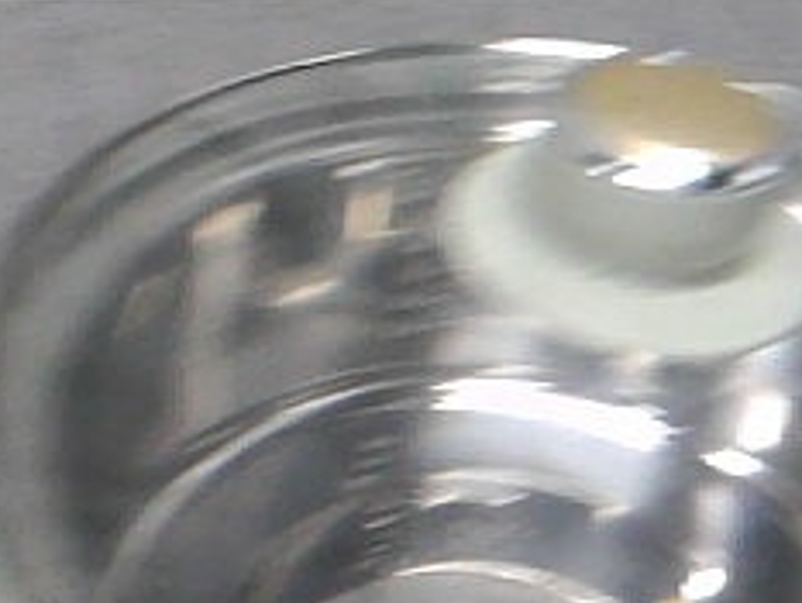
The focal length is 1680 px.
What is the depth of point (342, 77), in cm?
39.9
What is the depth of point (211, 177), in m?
0.372
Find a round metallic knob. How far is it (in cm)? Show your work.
Position in the image: (662, 167)
Edge pixels: (554, 130), (764, 206)
Span in the image = √((764 - 554)² + (206 - 130)²) = 223 px
Physical span ≈ 3.9 cm
Distance = focal length · physical span / span in the image = 1680 · 3.9 / 223 = 29.4 cm
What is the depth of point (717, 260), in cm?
29.6
